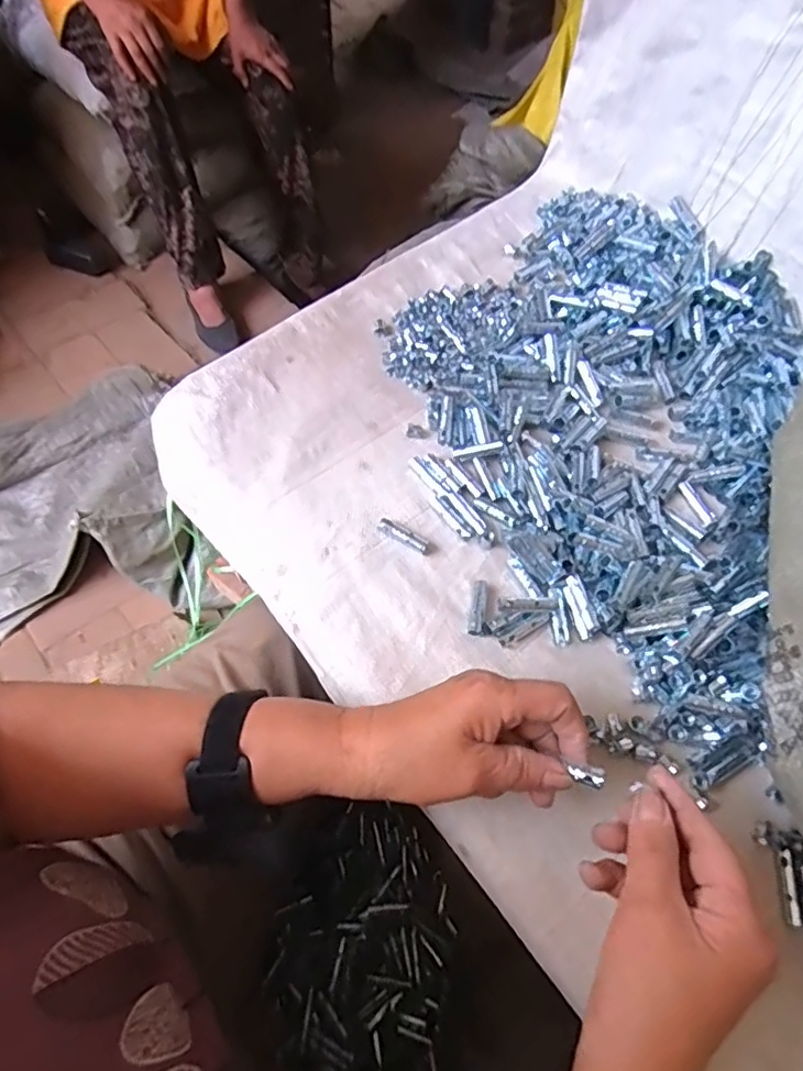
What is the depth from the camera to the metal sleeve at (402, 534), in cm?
49.6
